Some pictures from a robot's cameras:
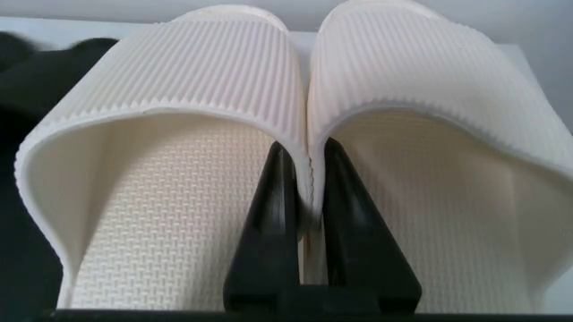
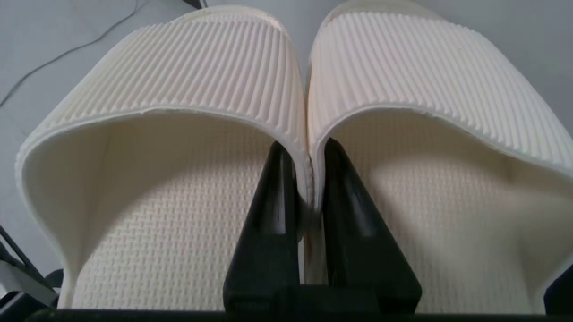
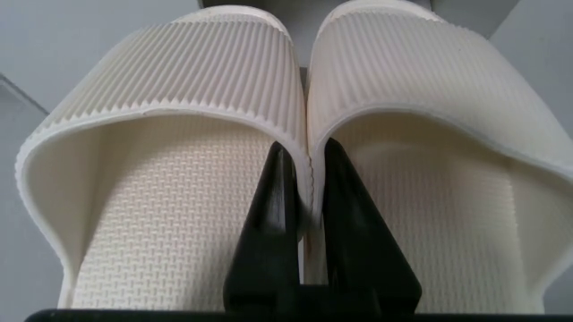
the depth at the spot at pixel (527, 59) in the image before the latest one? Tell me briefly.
Depth: 21.2 centimeters.
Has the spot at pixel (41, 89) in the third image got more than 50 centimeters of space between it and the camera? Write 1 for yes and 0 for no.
0
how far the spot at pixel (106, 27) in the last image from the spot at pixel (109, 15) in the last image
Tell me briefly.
1.4 centimeters
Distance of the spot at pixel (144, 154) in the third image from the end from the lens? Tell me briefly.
Looks like 14.8 centimeters.
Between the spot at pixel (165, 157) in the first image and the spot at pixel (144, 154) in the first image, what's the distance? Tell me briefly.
Looks like 1.1 centimeters.
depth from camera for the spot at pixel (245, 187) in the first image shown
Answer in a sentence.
That's 13.3 centimeters.
